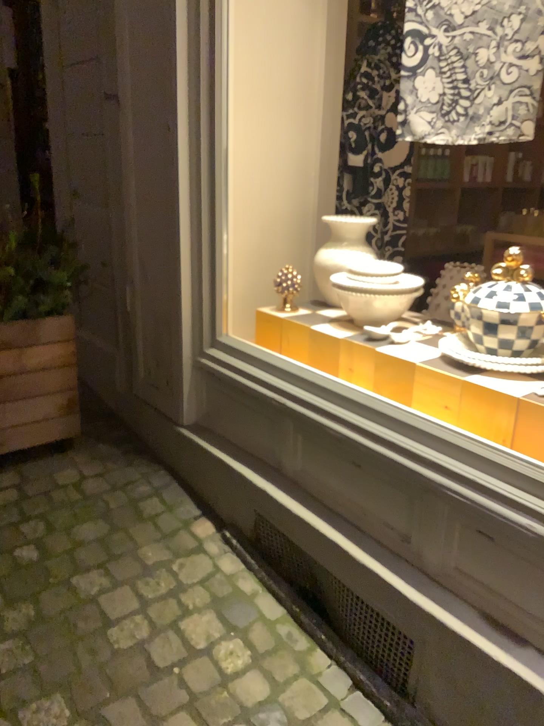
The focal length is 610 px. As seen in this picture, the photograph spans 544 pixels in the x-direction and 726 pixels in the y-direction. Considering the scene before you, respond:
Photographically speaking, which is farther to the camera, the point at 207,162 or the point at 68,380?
the point at 68,380

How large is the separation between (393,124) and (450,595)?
1.69 metres

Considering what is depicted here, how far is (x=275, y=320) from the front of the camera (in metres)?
2.01

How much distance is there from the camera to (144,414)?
7.93ft

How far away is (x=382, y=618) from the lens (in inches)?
57.0

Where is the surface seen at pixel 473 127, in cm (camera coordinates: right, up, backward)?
(53, 60, -160)

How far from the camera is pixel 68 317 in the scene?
218 cm

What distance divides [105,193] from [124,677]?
1.74 metres

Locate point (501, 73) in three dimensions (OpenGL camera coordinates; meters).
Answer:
(0.57, 0.70, -1.52)

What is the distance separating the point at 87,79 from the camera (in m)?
2.37

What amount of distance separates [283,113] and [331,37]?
37 cm

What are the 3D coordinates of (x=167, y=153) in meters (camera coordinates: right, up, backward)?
(-0.34, 0.67, -2.01)

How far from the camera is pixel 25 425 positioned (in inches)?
86.1

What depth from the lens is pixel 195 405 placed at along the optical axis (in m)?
2.19

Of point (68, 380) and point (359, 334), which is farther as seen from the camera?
point (68, 380)

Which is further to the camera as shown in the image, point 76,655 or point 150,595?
point 150,595

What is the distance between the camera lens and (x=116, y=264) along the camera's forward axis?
2459 millimetres

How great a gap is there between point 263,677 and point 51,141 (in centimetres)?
238

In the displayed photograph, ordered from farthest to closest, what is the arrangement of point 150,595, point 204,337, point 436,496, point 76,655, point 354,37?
point 354,37, point 204,337, point 150,595, point 76,655, point 436,496

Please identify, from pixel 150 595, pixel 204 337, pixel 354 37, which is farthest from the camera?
pixel 354 37

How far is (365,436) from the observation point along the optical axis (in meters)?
1.51

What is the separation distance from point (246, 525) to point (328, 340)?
64cm

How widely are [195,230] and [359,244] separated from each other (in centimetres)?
56
